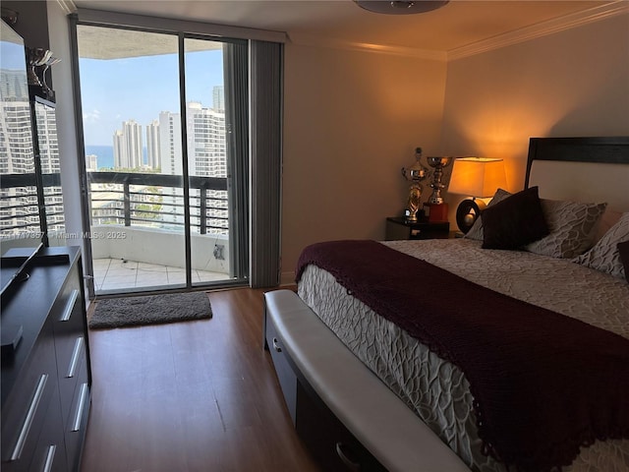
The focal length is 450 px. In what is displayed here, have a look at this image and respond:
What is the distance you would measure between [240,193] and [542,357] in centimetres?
335

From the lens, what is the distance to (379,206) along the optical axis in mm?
4652

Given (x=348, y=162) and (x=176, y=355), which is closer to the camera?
(x=176, y=355)

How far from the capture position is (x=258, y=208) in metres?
4.20

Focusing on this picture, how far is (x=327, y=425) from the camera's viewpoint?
1.80m

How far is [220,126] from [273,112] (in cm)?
51

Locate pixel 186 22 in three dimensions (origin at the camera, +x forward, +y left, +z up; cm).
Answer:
(369, 106, 176)

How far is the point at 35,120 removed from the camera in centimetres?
222

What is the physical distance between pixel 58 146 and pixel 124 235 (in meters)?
1.25

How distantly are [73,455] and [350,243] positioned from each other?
71.4 inches

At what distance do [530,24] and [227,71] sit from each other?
2543mm

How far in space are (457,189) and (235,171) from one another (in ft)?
6.69

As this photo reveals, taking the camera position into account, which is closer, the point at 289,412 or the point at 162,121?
the point at 289,412

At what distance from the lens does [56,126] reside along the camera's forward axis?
2941 millimetres

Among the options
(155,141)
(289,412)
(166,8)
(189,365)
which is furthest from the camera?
(155,141)

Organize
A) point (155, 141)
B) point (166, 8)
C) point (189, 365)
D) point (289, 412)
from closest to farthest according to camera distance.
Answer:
point (289, 412) → point (189, 365) → point (166, 8) → point (155, 141)

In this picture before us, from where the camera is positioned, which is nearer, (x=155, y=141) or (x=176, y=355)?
(x=176, y=355)

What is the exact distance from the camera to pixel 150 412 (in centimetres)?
233

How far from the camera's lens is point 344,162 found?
14.5ft

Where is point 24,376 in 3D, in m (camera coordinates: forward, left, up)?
(1.10, 0.71, -0.34)

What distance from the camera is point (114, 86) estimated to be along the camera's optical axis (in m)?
3.76

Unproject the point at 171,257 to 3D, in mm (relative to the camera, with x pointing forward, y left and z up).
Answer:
(4305, 1373, -203)

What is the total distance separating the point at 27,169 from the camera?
1867 millimetres
